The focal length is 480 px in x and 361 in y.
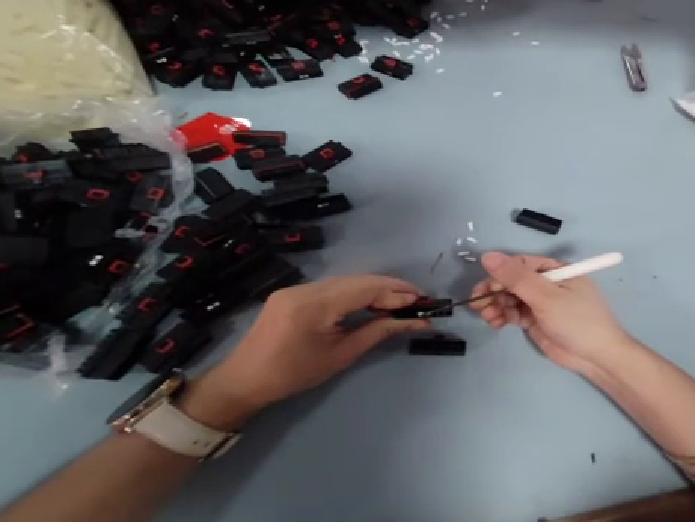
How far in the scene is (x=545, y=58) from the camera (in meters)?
0.460

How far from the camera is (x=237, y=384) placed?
1.014ft

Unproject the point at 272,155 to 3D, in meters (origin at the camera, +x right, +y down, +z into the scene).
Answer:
(-0.058, -0.119, 0.442)

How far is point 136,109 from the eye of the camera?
0.421m

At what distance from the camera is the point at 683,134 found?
1.299 ft

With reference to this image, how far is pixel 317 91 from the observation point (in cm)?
46.8

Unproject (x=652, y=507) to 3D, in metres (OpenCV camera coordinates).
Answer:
(0.188, 0.209, 0.284)

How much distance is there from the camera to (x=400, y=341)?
339 mm

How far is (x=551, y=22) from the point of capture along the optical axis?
482 mm

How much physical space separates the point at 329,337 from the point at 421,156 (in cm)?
22.3

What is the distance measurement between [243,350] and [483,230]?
7.67 inches

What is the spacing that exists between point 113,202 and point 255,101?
6.63 inches

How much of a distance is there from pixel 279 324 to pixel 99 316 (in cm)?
13.9

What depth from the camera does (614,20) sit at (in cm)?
48.0

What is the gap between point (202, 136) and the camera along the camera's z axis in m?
0.450

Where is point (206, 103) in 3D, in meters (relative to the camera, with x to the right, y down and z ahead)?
(-0.117, -0.187, 0.479)
